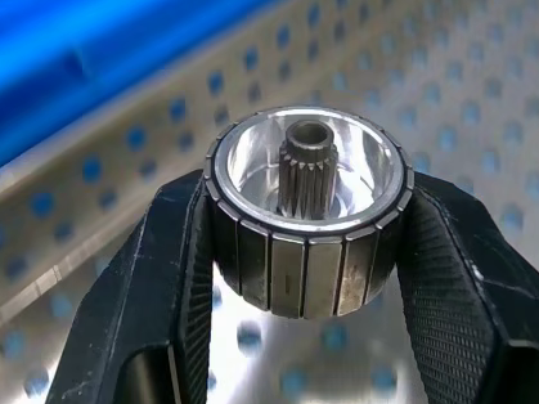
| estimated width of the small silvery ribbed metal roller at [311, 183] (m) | 0.030 |
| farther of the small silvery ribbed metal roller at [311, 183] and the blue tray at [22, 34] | blue tray |
